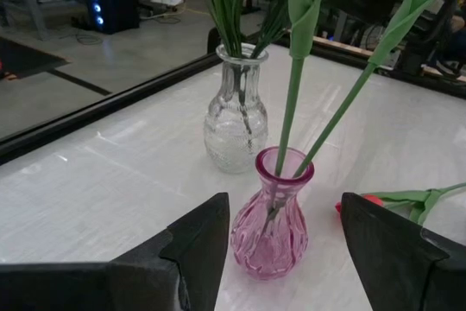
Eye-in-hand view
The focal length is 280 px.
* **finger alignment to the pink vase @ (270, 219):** Left by 3 millimetres, then down by 50 millimetres.
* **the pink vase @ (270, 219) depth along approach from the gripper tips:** 69 millimetres.
